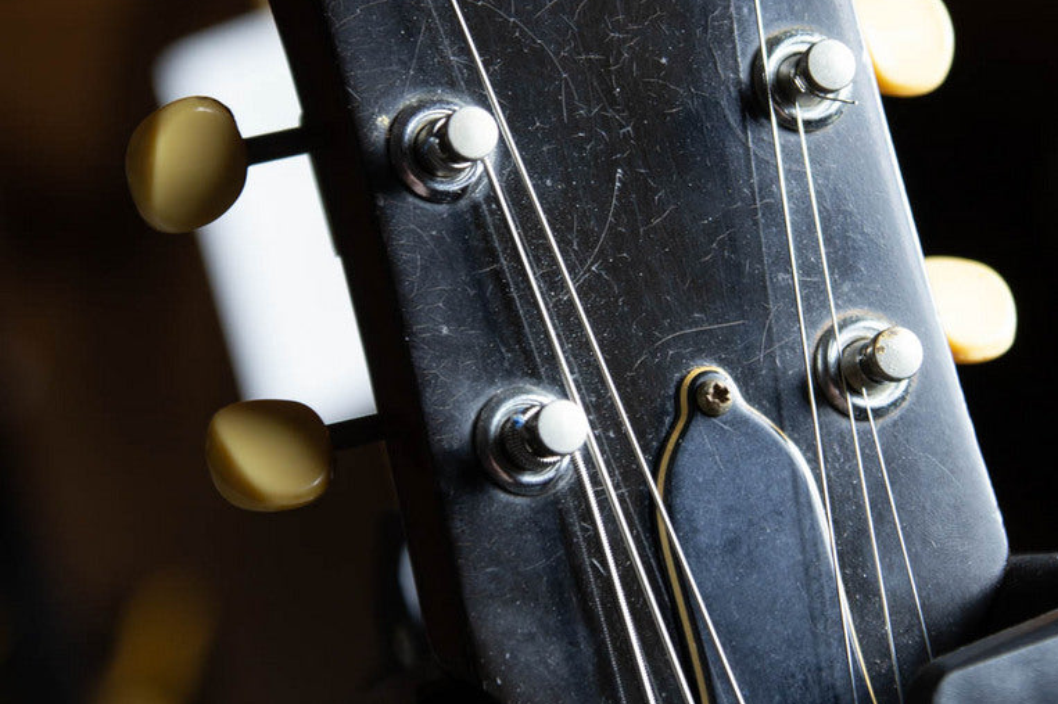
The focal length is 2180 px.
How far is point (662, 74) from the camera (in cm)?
29.1
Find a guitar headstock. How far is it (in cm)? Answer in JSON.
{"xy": [599, 112], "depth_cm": 28.8}
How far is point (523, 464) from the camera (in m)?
0.275
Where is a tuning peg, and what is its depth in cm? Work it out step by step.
Location: (196, 161)
Endpoints: (131, 187), (297, 128)
Size in pixels = sqrt((297 - 131)^2 + (187 - 128)^2) = 176 px
Real size ≈ 2.3 cm
Depth = focal length * real size / size in pixels = 2180 * 2.3 / 176 = 28.5 cm
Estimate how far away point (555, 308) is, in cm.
28.3
